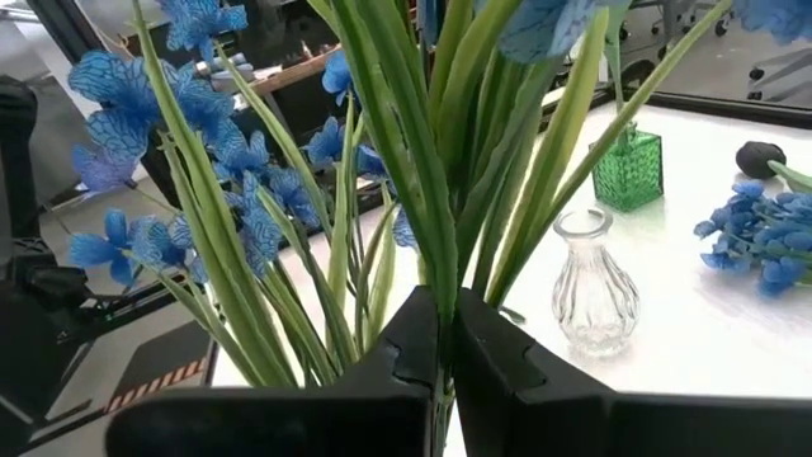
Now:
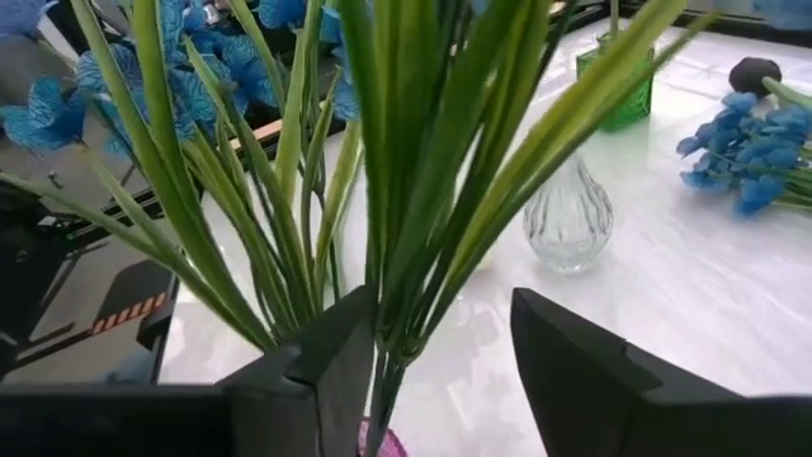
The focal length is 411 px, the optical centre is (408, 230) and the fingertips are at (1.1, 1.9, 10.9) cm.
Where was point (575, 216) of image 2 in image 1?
[602, 301]
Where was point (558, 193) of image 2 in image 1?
[584, 280]
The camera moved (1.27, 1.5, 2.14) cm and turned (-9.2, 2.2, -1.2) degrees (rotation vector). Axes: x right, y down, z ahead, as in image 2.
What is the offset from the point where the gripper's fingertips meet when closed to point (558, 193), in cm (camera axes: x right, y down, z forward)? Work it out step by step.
Same point in image 1: (584, 280)
Lens distortion: small
Without the rotation = (584, 280) rotated by (9.2, -2.2, 1.2) degrees = (564, 217)
Shift in y = 217 - 193 = 24 px
Pixels from centre = 217 - 230 = -13 px
Depth = (focal length · move down - pixels from centre · move ahead) / shift = (411 · 1.5 - (-13) · 2.14) / 24 = (616.5 - (-27.82)) / 24 = 644.32 / 24 = 26.8 cm
Right of the camera = (x - centre x) · depth / focal length = (558 - 408) · 26.8 / 411 = 9.8 cm
Down from the camera = (y - centre y) · depth / focal length = (193 - 230) · 26.8 / 411 = -2.4 cm
From the fingertips = (right, down, depth) - fingertips = (9.8, -2.4, 26.8) - (1.1, 1.9, 10.9) = (8.7, -4.3, 15.9) cm
Would closing now pinch that exact spot? no
